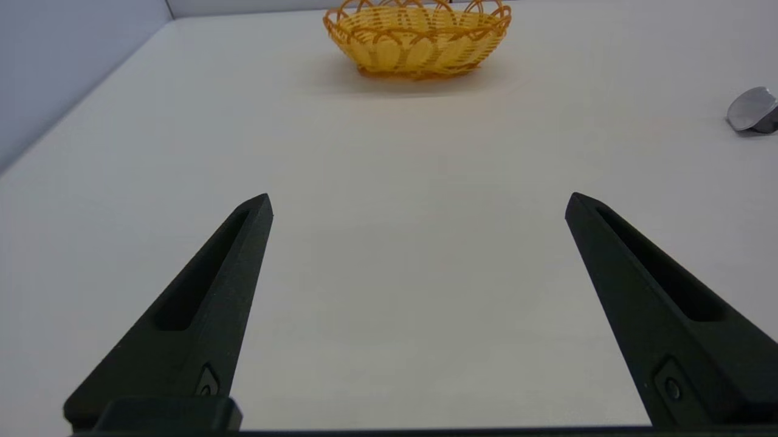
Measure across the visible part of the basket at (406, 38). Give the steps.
Physical span ≈ 16.1 cm
Edge pixels: (332, 39), (502, 39)
Apparent span = 502 − 332 = 170 px
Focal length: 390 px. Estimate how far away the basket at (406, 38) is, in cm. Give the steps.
Distance from the camera = focal length × physical span / apparent span = 390 × 16.1 / 170 = 36.9 cm
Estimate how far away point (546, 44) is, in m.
0.45
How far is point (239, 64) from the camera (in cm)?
44.9
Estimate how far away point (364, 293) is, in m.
0.22
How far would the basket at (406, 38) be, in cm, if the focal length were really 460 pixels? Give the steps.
Distance from the camera = focal length × physical span / apparent span = 460 × 16.1 / 170 = 43.6 cm
